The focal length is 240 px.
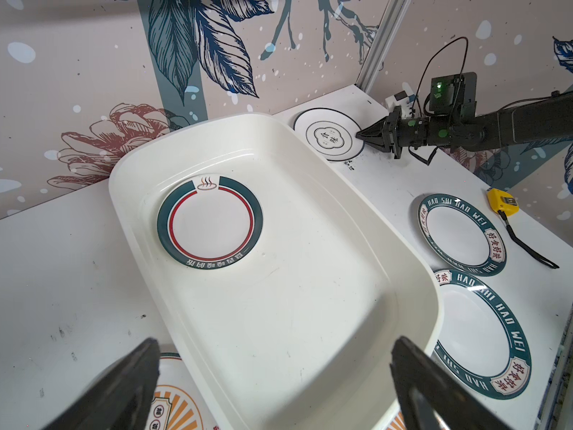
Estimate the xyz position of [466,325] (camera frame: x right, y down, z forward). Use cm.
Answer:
(30.1, 17.3, 42.6)

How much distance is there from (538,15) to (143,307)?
0.875 meters

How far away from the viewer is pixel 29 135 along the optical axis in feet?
1.095

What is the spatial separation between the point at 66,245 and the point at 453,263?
672mm

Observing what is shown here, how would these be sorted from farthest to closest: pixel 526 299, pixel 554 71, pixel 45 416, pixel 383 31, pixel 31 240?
1. pixel 383 31
2. pixel 554 71
3. pixel 526 299
4. pixel 31 240
5. pixel 45 416

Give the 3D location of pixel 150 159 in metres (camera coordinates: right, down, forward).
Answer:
(-0.226, -0.087, 0.388)

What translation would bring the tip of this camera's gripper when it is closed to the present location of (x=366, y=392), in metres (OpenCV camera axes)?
(0.102, 0.155, 0.210)

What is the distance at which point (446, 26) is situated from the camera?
0.610m

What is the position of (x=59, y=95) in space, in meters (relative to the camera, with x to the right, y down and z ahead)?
(-0.328, -0.162, 0.328)

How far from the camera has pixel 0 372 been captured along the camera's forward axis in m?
0.272

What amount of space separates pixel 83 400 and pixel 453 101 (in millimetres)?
598

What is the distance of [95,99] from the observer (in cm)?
36.1

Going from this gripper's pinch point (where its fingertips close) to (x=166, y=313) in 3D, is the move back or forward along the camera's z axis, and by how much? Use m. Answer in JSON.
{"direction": "forward", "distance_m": 0.162}

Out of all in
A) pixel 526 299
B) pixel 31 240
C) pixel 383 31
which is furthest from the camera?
pixel 383 31

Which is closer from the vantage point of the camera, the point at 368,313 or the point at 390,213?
the point at 368,313

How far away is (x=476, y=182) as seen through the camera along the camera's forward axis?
2.102 feet

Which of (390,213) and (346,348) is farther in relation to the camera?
(390,213)

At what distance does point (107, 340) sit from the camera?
0.310m

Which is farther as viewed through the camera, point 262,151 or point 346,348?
point 262,151

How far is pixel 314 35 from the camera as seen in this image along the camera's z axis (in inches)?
22.67

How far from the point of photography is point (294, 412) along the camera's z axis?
305 millimetres

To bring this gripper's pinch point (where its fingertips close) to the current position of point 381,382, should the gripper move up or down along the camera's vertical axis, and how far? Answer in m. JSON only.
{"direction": "down", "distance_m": 0.141}

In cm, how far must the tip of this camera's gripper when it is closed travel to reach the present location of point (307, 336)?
28.6

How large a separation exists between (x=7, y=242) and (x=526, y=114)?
81.5 cm

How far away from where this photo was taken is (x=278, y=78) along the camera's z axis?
58.9 centimetres

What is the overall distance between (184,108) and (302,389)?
19.44 inches

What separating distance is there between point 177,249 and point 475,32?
30.87 inches
